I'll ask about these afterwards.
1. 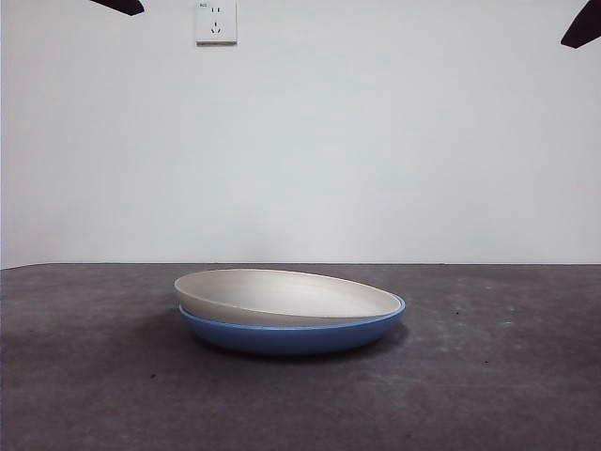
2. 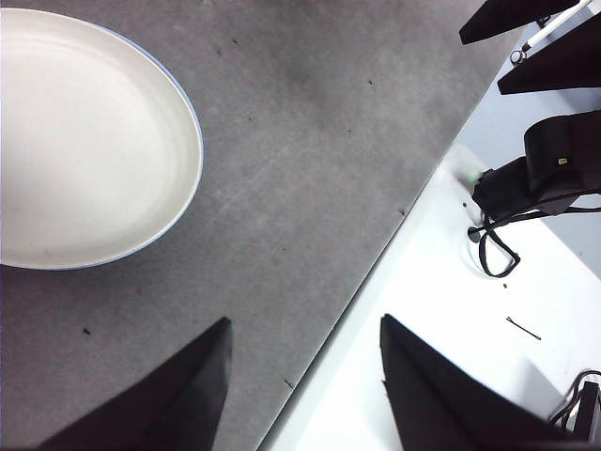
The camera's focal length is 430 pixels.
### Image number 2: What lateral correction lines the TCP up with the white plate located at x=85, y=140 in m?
0.170m left.

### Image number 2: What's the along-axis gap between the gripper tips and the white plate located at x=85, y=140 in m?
0.224m.

